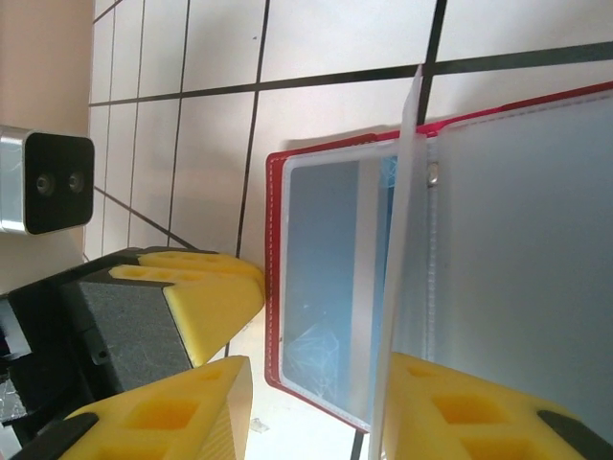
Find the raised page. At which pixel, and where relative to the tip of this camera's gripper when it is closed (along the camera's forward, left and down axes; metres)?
[402, 240], offset (0.020, -0.027, -0.033)

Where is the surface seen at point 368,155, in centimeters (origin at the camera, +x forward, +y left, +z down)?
(12.5, -2.1, -2.6)

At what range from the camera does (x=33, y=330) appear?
14.0 centimetres

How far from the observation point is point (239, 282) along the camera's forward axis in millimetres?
160

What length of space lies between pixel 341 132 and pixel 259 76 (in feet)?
0.229

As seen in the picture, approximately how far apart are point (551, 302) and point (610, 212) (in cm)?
2.5

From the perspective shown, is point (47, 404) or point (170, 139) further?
point (170, 139)

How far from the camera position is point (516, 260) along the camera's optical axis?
0.325 feet

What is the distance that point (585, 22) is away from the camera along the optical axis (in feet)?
0.287

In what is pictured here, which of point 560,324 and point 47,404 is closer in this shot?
point 560,324

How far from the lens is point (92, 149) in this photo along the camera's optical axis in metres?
0.183

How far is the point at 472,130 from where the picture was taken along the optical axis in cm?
10.8

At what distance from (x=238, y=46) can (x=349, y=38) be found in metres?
0.087

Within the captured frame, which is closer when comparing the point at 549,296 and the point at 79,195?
the point at 549,296

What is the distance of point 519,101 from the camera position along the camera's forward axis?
98 mm

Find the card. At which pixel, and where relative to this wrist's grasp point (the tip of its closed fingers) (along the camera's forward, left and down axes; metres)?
(330, 268), offset (0.045, -0.007, -0.022)

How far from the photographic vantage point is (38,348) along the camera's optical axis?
141mm

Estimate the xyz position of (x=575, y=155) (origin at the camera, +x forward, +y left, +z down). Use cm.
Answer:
(8.9, -6.4, -1.9)

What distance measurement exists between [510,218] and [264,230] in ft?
0.378
